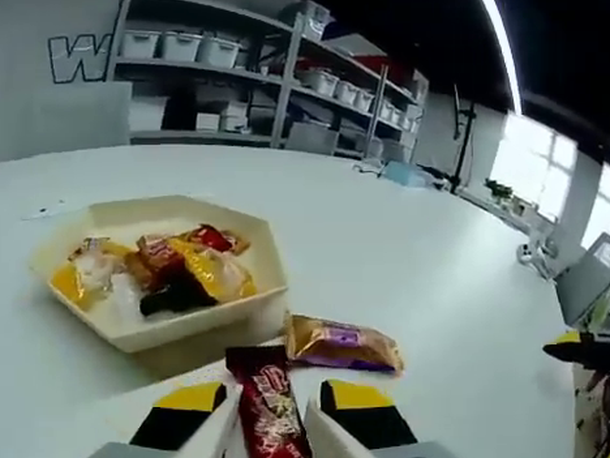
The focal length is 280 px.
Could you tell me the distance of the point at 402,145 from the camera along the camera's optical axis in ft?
9.851

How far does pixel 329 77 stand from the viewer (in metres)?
2.552

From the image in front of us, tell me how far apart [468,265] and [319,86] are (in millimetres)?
2594

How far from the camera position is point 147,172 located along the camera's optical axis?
477mm

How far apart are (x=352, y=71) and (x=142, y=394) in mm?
3486

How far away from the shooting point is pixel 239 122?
2.317 metres

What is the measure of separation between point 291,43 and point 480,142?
410.4 cm

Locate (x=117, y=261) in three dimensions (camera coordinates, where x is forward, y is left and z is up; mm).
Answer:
(157, 128, -19)

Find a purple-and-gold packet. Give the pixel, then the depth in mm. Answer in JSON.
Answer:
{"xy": [343, 342], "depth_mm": 163}

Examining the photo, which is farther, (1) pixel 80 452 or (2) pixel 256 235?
(2) pixel 256 235

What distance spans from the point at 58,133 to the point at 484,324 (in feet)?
3.933

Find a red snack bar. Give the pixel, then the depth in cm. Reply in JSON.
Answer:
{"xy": [273, 431], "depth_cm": 9.9}

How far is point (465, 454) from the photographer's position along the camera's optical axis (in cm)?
10.5

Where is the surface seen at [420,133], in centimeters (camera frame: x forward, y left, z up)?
(482.0, -226.6, 188.0)

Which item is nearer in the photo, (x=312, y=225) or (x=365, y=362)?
(x=365, y=362)

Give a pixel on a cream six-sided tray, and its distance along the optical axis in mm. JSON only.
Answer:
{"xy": [239, 303], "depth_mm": 146}

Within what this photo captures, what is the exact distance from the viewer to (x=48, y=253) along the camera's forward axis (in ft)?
0.461

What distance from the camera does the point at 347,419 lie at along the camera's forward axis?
0.069m

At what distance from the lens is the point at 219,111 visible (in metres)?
2.232

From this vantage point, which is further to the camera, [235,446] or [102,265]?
[102,265]
